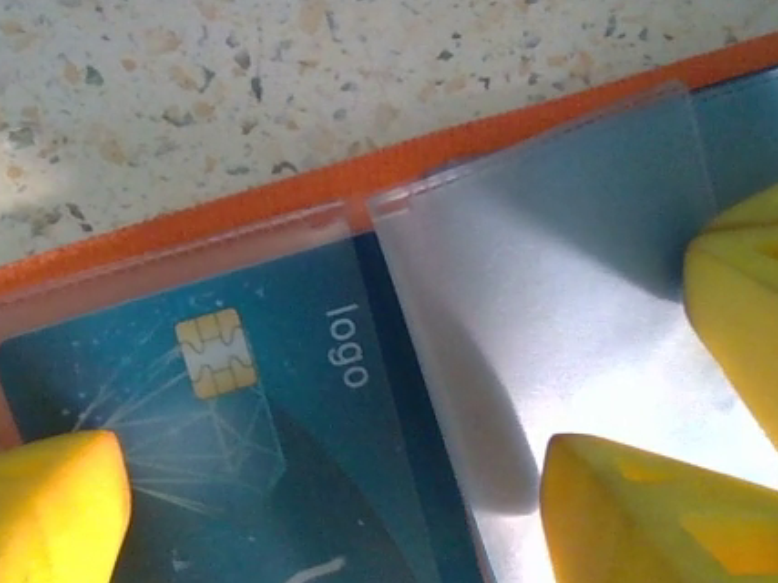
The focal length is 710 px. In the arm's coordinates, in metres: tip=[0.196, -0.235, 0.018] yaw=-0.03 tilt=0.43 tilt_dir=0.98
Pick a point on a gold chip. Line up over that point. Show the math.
Gold chip: at (219, 354)
Spot straight below the gripper: (317, 448)
Gap right in the picture ≈ -0.013 m
Gap up in the picture ≈ 0.014 m
Picture right, in the arm's axes = (cos(yaw), sin(yaw)) = (cos(-0.03), sin(-0.03)) = (1.000, -0.030)
Picture up, in the arm's axes = (-sin(yaw), cos(yaw)) = (0.030, 1.000)
Move = gap right × picture right + gap up × picture up = -0.013 × (1.000, -0.030) + 0.014 × (0.030, 1.000) = (-0.013, 0.014) m
Target = tip + move = (0.196, -0.235) + (-0.013, 0.014) = (0.183, -0.221) m
Length of the move = √((-0.013)² + 0.014²) = 0.019 m
Already lined up (within 0.02 m)? 0.019 < 0.02, so yes
